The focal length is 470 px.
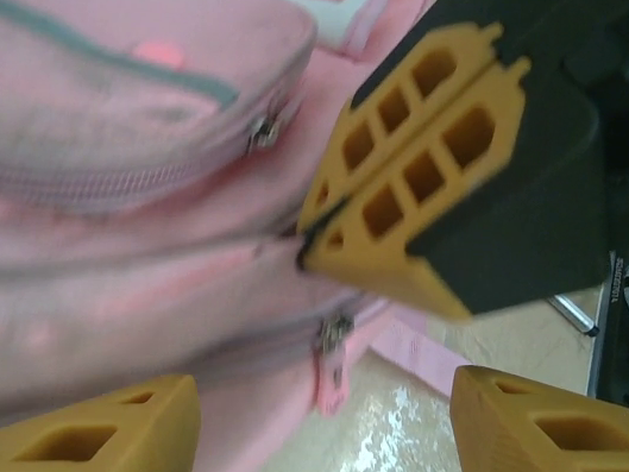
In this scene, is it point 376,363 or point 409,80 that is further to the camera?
point 376,363

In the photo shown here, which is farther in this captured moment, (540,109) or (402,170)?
(402,170)

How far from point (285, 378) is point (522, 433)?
0.085 metres

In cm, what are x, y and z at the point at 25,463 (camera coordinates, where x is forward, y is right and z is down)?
(6.2, -3.9, 3.0)

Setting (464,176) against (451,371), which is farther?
(451,371)

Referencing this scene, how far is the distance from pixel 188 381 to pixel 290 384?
5.8cm

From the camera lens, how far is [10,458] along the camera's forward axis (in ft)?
0.210

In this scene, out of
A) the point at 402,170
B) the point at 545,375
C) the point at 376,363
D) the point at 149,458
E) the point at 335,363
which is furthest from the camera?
the point at 545,375

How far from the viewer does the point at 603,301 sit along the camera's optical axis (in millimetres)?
350

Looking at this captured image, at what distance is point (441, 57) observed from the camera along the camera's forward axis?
0.096 m

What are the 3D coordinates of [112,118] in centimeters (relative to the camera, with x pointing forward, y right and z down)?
(11.6, -5.1, -3.0)

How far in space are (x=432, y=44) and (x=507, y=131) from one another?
3.1cm

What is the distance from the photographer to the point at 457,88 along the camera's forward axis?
8.7cm

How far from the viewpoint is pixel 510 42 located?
8.2 cm

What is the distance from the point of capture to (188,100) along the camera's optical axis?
12.5 cm

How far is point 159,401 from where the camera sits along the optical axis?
3.11 inches

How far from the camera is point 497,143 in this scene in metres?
0.078

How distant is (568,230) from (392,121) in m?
0.045

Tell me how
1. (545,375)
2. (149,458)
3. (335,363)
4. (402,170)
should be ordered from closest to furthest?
(149,458) < (402,170) < (335,363) < (545,375)

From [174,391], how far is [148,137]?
0.211 ft

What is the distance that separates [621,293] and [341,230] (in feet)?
1.114

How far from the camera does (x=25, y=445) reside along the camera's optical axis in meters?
0.067

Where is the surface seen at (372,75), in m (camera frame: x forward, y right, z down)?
(0.110, 0.014, -0.039)
